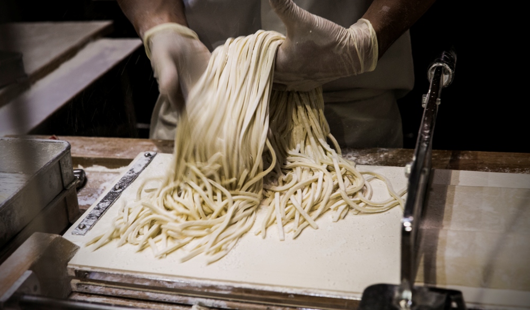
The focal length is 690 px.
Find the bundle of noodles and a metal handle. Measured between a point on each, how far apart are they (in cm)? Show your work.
Bundle of noodles: pixel (239, 160), depth: about 108.2 cm
Metal handle: pixel (445, 65), depth: about 109.7 cm
Difference in the image plane: about 36.1 cm
Depth difference = 109.7 - 108.2 = 1.5 cm
Total distance = sqrt(difference in the image plane^2 + depth difference^2) = sqrt(36.1^2 + 1.5^2) = 36.1 cm
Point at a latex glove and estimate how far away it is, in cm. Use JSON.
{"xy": [175, 60], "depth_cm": 105.3}
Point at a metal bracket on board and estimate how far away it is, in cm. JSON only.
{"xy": [113, 194], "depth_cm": 113.7}
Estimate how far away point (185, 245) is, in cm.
100.7
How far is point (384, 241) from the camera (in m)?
0.994
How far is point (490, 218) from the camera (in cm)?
100.8
